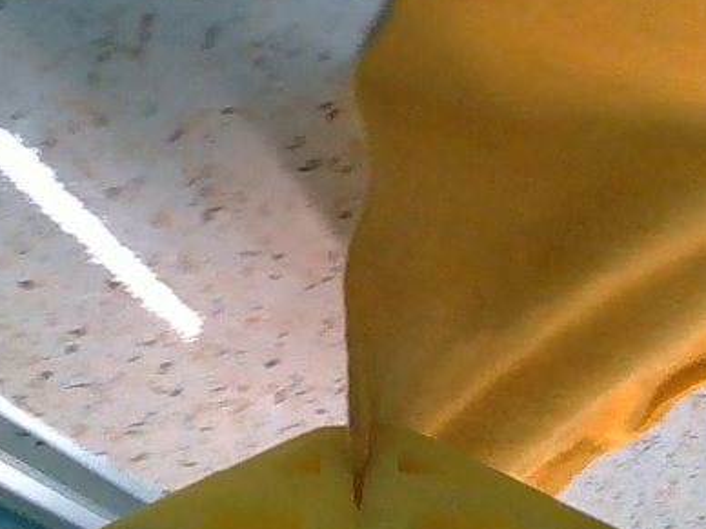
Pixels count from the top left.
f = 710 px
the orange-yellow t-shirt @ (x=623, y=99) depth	140 millimetres
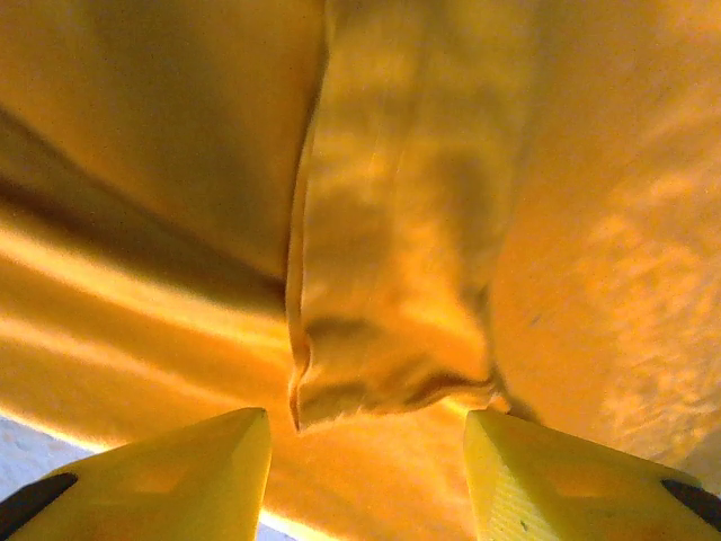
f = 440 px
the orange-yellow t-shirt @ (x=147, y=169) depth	89 millimetres
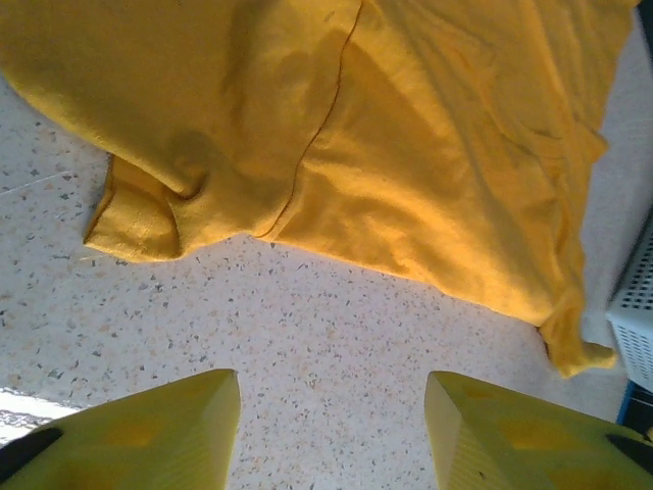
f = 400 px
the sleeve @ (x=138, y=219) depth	179 millimetres
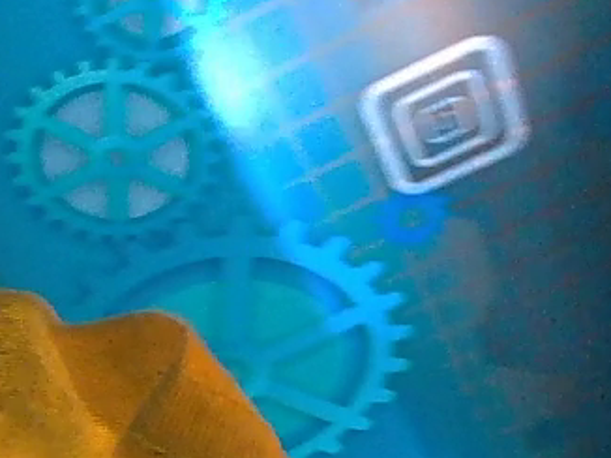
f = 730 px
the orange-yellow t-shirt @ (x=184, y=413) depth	82 millimetres
